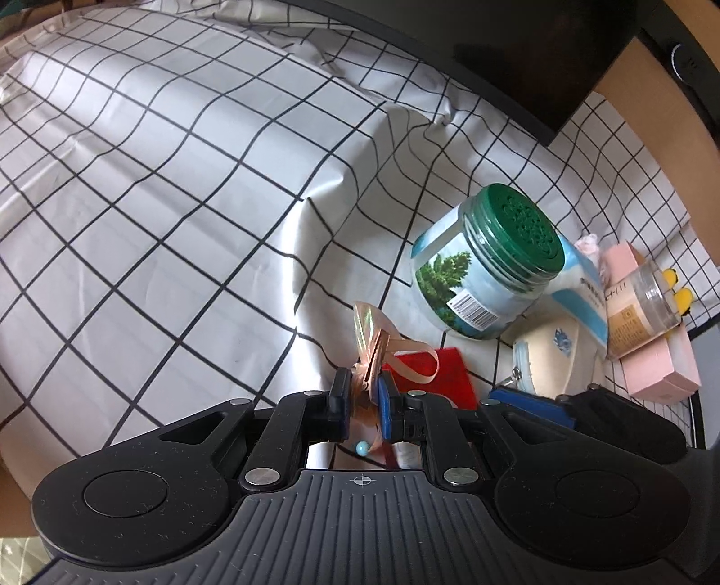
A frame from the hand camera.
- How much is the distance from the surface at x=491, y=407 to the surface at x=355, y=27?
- About 34.9 centimeters.
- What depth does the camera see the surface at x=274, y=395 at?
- About 15.3 centimeters.
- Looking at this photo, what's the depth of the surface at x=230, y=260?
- About 17.7 centimeters.
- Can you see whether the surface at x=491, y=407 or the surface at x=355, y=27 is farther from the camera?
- The surface at x=355, y=27.
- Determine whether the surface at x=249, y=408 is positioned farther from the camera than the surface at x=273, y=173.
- No.
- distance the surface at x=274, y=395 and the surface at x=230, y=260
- About 7.9 centimeters.
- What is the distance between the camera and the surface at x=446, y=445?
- About 7.1 centimeters.
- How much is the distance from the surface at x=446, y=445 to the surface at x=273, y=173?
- About 19.1 centimeters.
